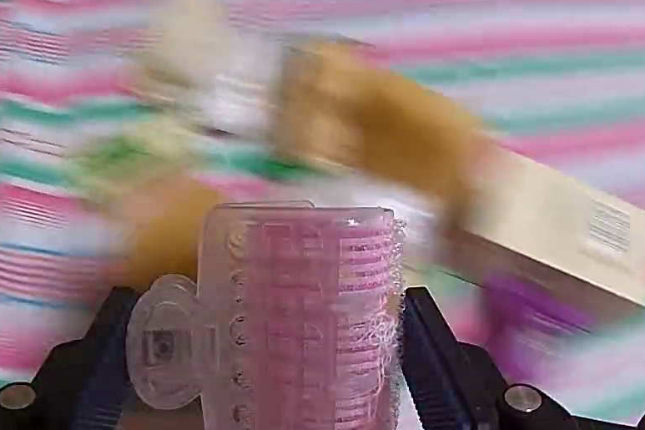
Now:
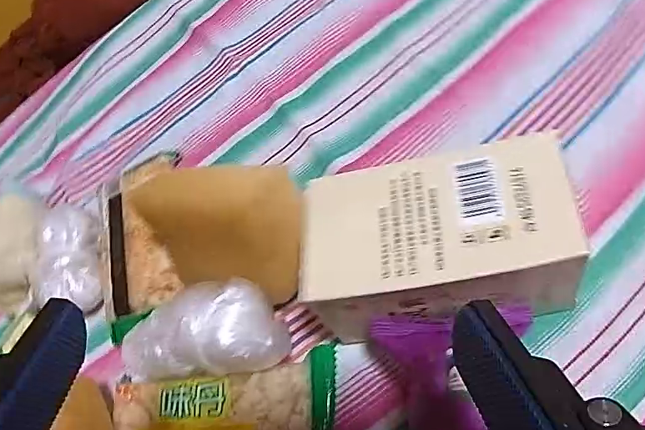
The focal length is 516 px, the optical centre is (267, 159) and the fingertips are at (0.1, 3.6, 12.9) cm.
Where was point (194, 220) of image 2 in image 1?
[402, 125]
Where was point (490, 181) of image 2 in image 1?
[612, 224]
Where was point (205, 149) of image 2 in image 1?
[389, 55]
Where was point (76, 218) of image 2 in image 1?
[252, 48]
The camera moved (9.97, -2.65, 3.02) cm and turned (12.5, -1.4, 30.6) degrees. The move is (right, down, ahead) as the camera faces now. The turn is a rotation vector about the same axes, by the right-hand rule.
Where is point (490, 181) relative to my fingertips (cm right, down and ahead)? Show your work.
Same point in image 1: (612, 224)
Lens distortion: too large to triangulate
Depth by eye ≈ 16.4 cm
Right of the camera ≈ 7.6 cm
Down from the camera ≈ 0.7 cm
Offset = (right, down, depth) - fingertips = (7.6, 0.7, 16.4) - (0.1, 3.6, 12.9) = (7.5, -2.9, 3.5) cm
Between the fingers? no
